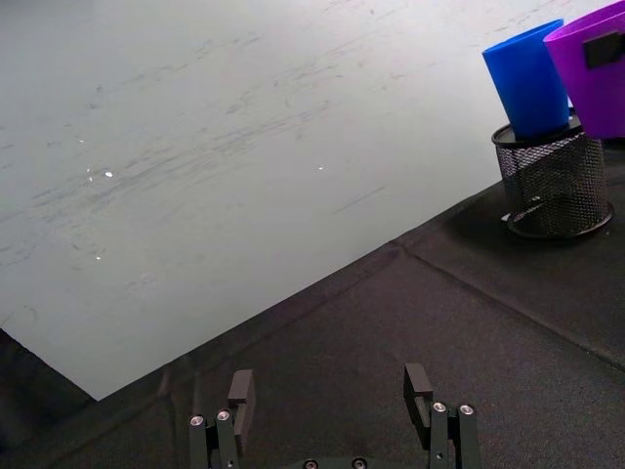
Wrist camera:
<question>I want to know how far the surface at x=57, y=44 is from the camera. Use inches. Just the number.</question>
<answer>20.8</answer>
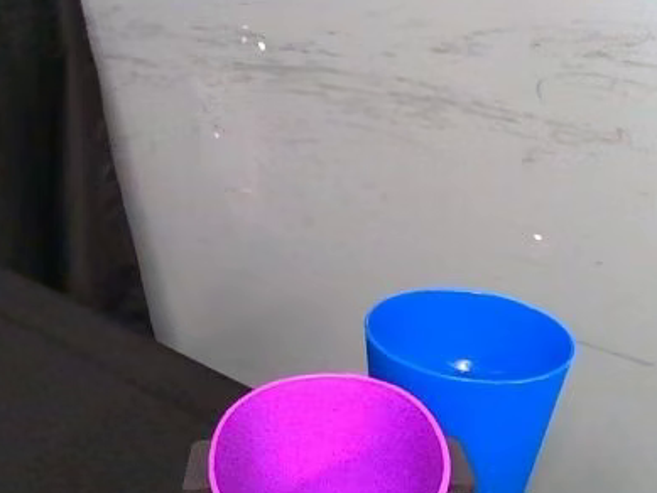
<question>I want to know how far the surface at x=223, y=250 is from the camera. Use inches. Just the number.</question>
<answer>34.8</answer>
